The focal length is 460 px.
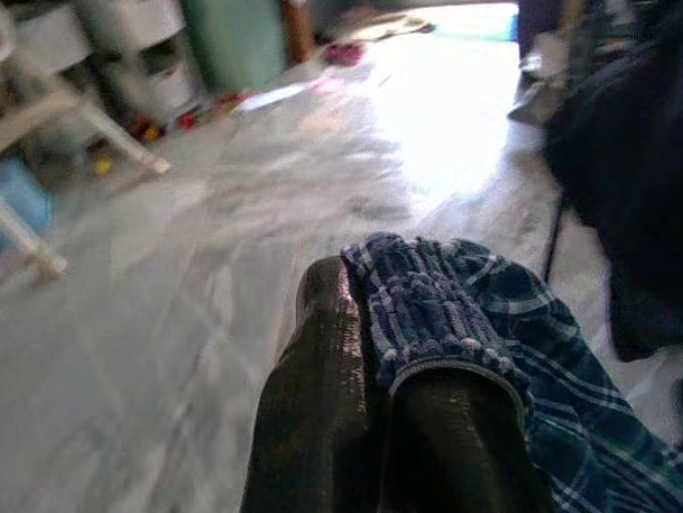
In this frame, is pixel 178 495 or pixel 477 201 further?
pixel 477 201

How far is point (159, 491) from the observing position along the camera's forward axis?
32.47 inches

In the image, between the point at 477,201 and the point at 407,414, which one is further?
the point at 477,201

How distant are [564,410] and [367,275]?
6.1 cm

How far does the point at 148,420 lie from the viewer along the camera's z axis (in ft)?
3.025

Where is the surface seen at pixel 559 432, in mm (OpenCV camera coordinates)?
(49, 40, 103)

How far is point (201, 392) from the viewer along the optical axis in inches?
37.57

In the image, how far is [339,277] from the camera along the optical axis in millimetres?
84

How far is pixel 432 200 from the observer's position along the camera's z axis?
132.0cm

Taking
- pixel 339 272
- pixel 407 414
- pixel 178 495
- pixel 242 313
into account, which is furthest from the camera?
pixel 242 313

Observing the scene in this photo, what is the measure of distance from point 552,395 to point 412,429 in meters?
0.064

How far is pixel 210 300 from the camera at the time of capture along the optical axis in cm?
114.2

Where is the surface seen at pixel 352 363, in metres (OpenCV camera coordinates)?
(0.002, 0.015, 0.063)

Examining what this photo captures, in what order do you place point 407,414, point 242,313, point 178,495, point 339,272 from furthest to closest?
point 242,313 > point 178,495 > point 339,272 > point 407,414

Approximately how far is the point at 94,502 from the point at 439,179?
1.152 meters

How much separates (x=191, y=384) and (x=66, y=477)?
0.270m

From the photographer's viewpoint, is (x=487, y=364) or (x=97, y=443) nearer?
(x=487, y=364)

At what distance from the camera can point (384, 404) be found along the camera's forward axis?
0.061 meters

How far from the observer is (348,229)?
1276mm

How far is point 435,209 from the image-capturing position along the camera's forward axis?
4.228ft

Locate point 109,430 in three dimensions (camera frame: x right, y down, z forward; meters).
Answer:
(-0.467, 0.350, 0.916)

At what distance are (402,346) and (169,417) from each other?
0.980 m

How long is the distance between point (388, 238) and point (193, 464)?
901mm
